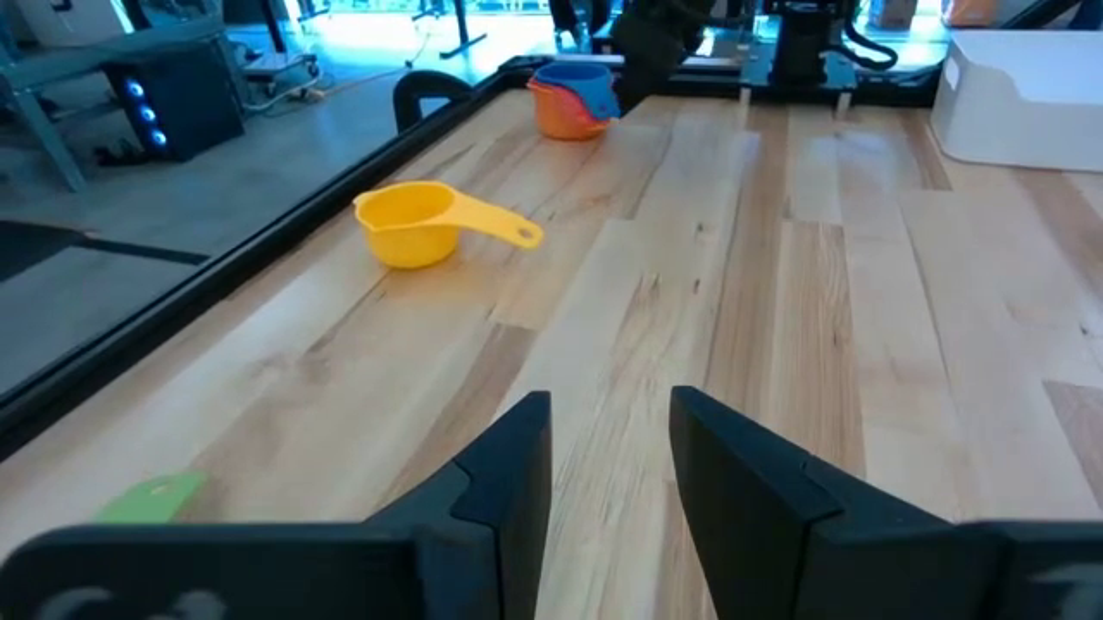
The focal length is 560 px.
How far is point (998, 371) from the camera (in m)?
0.29
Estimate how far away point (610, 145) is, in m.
0.59
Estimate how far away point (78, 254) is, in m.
2.40
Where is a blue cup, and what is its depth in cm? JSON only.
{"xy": [583, 78], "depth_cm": 60.3}
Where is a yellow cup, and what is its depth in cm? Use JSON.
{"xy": [416, 214], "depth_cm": 42.8}
